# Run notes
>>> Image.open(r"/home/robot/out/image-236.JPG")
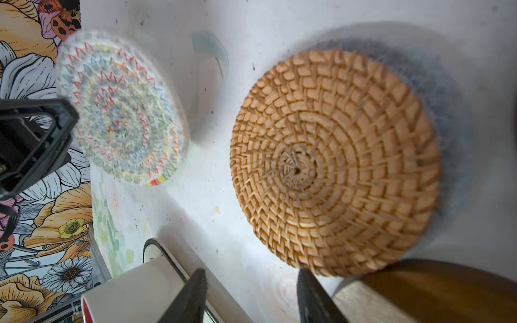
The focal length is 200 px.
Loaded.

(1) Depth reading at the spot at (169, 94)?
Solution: 11.9 cm
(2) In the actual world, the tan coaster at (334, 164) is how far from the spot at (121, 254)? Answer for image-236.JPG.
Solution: 46.6 cm
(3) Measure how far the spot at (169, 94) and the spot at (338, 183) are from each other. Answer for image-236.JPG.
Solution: 10.6 cm
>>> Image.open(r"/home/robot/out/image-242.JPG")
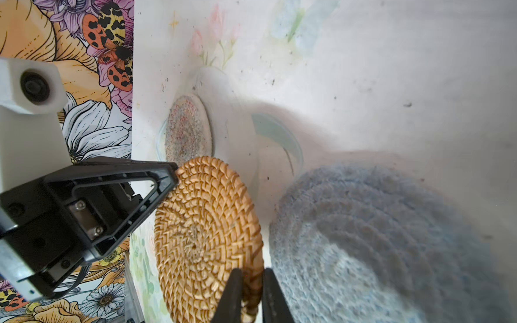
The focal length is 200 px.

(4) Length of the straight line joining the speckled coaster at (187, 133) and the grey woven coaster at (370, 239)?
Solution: 19.2 cm
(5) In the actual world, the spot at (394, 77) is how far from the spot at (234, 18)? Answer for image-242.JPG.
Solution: 12.9 cm
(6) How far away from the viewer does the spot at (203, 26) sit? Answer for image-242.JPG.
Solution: 19.4 cm
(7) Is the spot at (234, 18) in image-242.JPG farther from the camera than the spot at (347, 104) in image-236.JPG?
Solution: yes
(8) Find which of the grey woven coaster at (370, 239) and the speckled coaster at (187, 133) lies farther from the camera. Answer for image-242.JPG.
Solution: the speckled coaster
